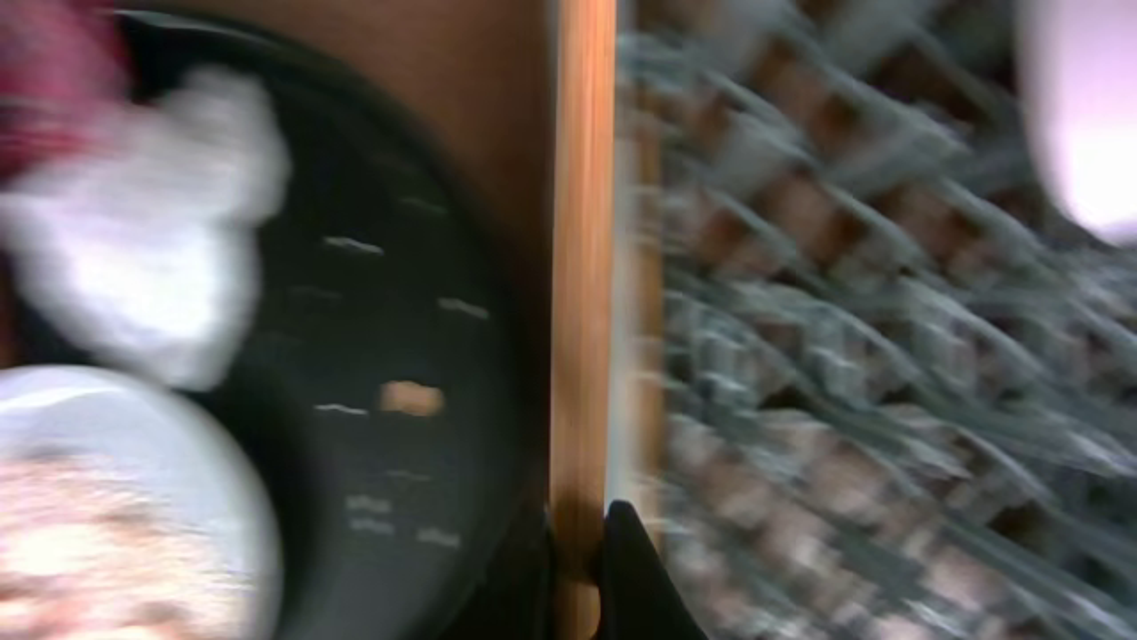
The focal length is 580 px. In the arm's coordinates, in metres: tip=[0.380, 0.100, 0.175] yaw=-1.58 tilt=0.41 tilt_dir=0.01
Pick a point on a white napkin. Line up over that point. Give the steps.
White napkin: pixel (132, 221)
Spot straight below the gripper: (568, 385)
Gap right in the picture ≈ -0.202 m
Gap up in the picture ≈ 0.075 m
Picture right, in the arm's axes = (cos(yaw), sin(yaw)) = (cos(-1.58), sin(-1.58)) = (-0.009, -1.000)
Picture up, in the arm's axes = (-sin(yaw), cos(yaw)) = (1.000, -0.009)
Move = gap right × picture right + gap up × picture up = -0.202 × (-0.009, -1.000) + 0.075 × (1.000, -0.009) = (0.077, 0.201) m
Target = tip + move = (0.380, 0.100) + (0.077, 0.201) = (0.457, 0.301) m
Length of the move = √(0.077² + 0.201²) = 0.215 m
Lined up already (within 0.02 m)? 0.215 ≥ 0.02, so no
